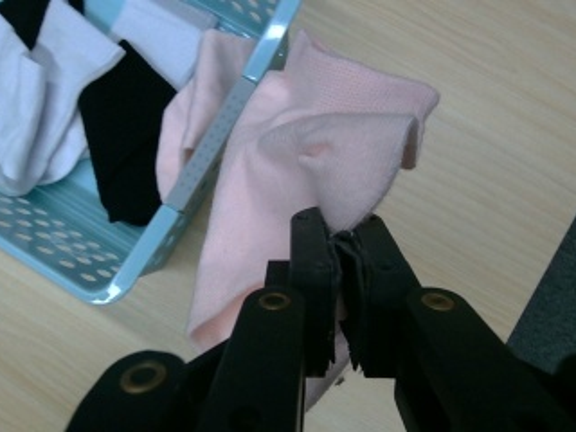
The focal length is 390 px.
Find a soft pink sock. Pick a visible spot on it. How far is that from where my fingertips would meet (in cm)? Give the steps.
Where the fingertips would meet: pixel (329, 238), depth ≈ 11.2 cm
Soft pink sock: pixel (225, 49), depth ≈ 24.0 cm
Forward = object depth − fingertip depth = 24.0 − 11.2 = 12.8 cm
Right of the fingertips ≈ -5.3 cm
Down from the fingertips ≈ -10.9 cm
Total distance = √(forward² + right² + down²) = √(12.8² + (-5.3)² + (-10.9)²) = 17.6 cm
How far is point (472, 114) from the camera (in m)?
0.285
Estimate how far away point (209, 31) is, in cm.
23.5
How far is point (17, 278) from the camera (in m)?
0.293
